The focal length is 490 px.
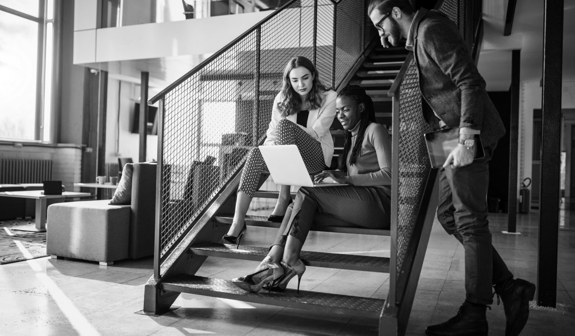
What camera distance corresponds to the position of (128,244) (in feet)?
13.9

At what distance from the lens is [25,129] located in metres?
9.72

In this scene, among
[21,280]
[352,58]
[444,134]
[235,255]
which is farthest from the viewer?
[352,58]

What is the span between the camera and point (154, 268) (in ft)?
8.50

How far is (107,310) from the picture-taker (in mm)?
2691

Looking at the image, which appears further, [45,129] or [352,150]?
[45,129]

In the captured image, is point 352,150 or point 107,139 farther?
point 107,139

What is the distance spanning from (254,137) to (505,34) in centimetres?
467

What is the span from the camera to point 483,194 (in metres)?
2.21

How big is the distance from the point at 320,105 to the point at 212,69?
694 millimetres

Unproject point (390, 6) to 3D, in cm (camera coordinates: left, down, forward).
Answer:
(-47, -73, 224)

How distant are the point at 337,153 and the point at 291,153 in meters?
3.16

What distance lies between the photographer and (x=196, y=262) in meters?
2.86

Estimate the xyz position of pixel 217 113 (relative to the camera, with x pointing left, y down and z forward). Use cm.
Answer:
(47, -37, 329)

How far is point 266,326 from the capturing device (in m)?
2.45

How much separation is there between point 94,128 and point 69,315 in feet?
28.6

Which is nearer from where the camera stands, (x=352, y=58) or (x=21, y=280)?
(x=21, y=280)

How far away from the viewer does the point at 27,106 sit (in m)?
9.73

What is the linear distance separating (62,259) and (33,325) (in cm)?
199

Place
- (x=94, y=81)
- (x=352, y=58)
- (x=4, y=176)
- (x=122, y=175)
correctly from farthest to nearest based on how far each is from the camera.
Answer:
(x=94, y=81), (x=4, y=176), (x=352, y=58), (x=122, y=175)

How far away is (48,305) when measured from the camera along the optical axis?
110 inches

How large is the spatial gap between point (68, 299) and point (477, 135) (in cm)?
244

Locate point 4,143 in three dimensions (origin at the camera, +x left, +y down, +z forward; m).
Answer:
(5.02, -0.44, 8.72)
